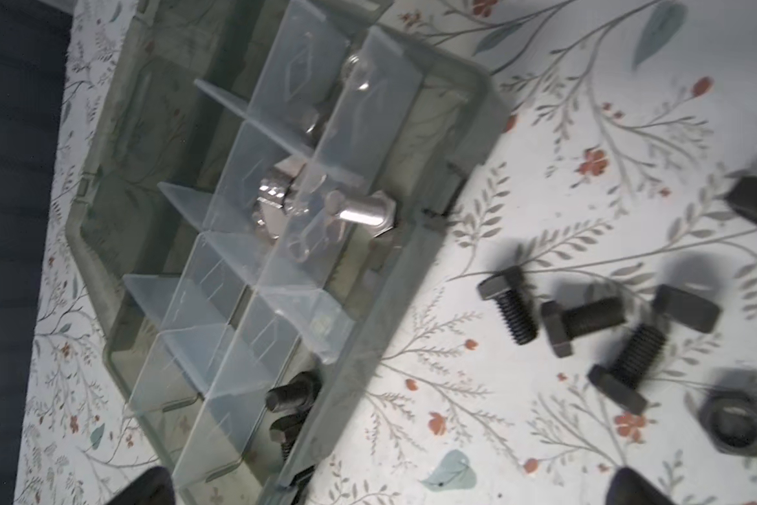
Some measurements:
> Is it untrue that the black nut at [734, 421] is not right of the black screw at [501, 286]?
yes
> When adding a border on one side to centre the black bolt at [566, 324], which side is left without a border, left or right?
left
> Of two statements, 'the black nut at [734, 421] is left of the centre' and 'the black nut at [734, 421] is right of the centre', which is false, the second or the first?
the first
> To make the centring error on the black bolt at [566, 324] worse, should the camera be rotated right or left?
left
